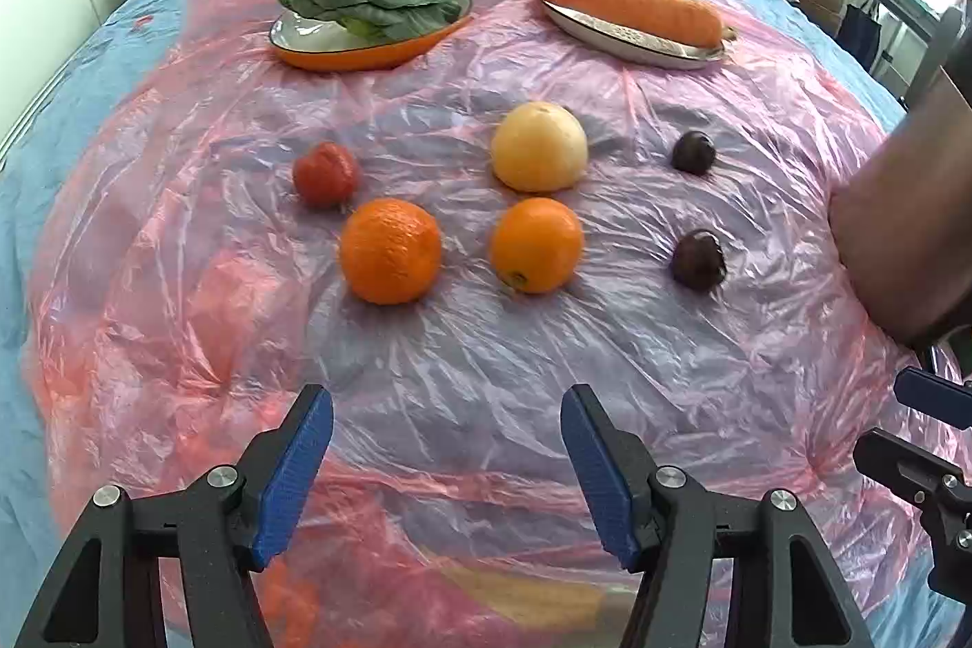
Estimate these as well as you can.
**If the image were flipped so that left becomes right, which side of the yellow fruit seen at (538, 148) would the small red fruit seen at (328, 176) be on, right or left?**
right

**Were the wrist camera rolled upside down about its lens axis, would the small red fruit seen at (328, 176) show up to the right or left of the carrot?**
right

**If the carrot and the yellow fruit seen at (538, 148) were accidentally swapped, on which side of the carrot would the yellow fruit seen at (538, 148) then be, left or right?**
right

